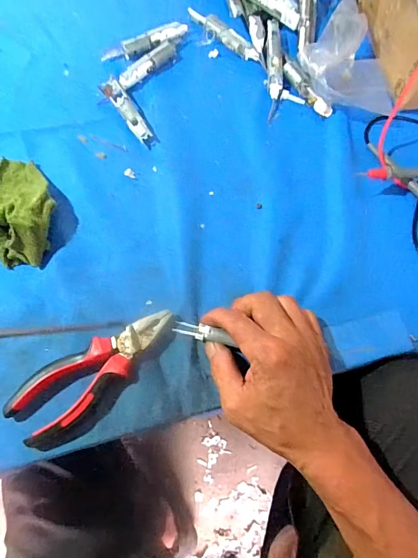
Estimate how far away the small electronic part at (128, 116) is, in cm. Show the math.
Opposite edges: (106, 82), (153, 143)
True size across the line of sight ≈ 9.2 cm
Size in the image = √((153 - 106)² + (143 - 82)²) = 77 px
Focal length ≈ 390 px
Distance = focal length · true size / size in the image = 390 · 9.2 / 77 = 46.6 cm
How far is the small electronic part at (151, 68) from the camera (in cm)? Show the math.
Opposite edges: (119, 83), (178, 43)
True size across the line of sight ≈ 9.0 cm
Size in the image = √((178 - 119)² + (83 - 43)²) = 71 px
Distance = focal length · true size / size in the image = 390 · 9.0 / 71 = 49.4 cm
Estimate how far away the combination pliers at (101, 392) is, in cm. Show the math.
Opposite edges: (23, 442), (172, 327)
True size across the line of sight ≈ 16.6 cm
Size in the image = √((172 - 23)² + (442 - 327)²) = 188 px
Distance = focal length · true size / size in the image = 390 · 16.6 / 188 = 34.4 cm
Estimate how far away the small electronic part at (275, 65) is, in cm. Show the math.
Opposite edges: (273, 19), (275, 100)
True size across the line of sight ≈ 10.3 cm
Size in the image = √((275 - 273)² + (100 - 19)²) = 81 px
Distance = focal length · true size / size in the image = 390 · 10.3 / 81 = 49.6 cm
